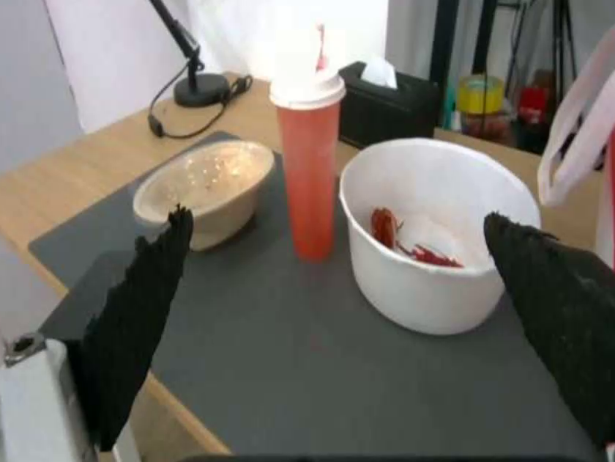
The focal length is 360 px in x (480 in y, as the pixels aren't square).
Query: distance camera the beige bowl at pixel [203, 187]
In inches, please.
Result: 22.8 inches
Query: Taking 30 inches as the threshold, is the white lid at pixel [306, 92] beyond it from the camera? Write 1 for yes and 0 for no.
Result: 0
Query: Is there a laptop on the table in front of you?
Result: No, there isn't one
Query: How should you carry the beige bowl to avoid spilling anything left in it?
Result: Keep it level and move slowly
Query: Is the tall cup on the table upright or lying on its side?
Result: Upright
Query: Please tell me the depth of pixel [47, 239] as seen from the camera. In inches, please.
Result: 21.8 inches
